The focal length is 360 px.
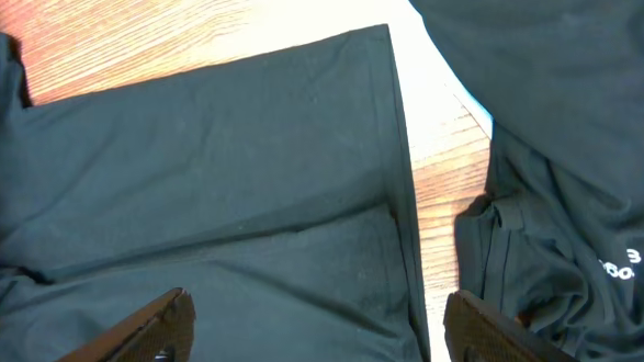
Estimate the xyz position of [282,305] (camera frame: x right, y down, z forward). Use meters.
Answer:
(-0.039, 0.123, 0.353)

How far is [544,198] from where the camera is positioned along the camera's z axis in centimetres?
27.9

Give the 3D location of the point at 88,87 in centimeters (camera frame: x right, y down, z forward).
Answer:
(-24.6, -9.9, 36.8)

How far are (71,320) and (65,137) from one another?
0.689ft

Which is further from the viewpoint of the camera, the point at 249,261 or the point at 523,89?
the point at 249,261

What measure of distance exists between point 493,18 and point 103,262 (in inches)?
17.63

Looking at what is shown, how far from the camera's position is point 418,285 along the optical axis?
324mm

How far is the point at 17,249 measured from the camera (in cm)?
40.9

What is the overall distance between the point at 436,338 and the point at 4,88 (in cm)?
51.9

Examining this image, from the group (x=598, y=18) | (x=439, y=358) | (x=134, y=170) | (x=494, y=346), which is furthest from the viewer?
(x=134, y=170)

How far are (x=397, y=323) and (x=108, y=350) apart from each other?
0.31m

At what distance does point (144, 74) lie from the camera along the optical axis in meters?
0.35

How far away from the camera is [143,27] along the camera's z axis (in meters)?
0.35

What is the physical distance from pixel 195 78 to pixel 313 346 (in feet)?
0.94

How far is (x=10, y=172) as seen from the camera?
0.40m

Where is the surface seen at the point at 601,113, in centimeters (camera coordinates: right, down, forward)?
(20.8, -5.0, 26.3)

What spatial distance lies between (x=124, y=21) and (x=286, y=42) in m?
0.17

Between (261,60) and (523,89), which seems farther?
(261,60)

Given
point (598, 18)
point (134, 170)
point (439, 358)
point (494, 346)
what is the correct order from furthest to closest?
point (134, 170), point (439, 358), point (598, 18), point (494, 346)

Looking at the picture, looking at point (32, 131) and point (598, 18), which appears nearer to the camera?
point (598, 18)

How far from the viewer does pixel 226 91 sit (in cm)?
34.0

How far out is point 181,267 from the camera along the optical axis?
37.0cm

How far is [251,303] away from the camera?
1.178 feet
